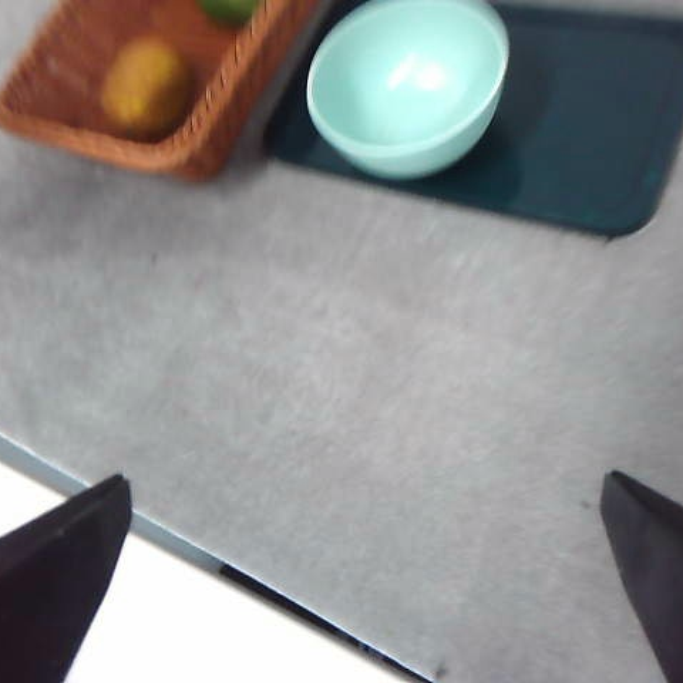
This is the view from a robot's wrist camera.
- how much do we translate the arm in the plane perpendicular to the gripper's axis to target the dark tray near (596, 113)
- Right by 141 mm / up by 59 mm.
- Is the mint-green bowl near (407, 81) to the gripper's left or to its right?
- Right.
- sideways + vertical offset from gripper axis to the orange-brown fruit
- Left by 151 mm / up by 75 mm.
- Please say whether the wicker basket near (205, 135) lies to the right of the robot's hand.
- No.
- In the tool frame, where vertically is the mint-green bowl compared with the gripper's line of pointing?
- Up by 77 mm.
